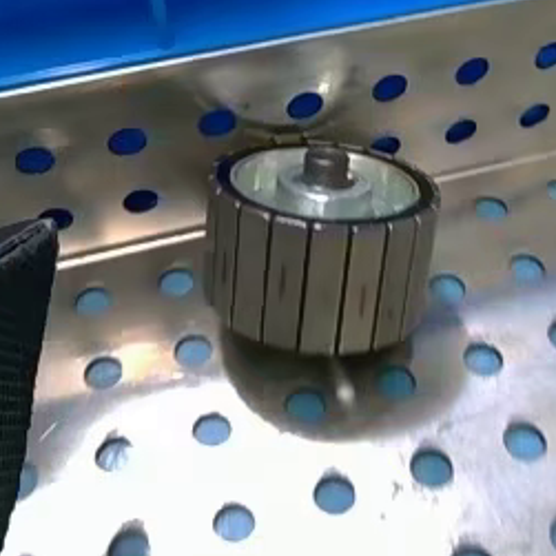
Q: Planning a pinch grasp on the ribbed silver metal roller located at 320,231: how wide is it?
A: Probably around 3.3 centimetres.
Q: What is the depth value of the ribbed silver metal roller located at 320,231?
A: About 11.9 centimetres from the camera.
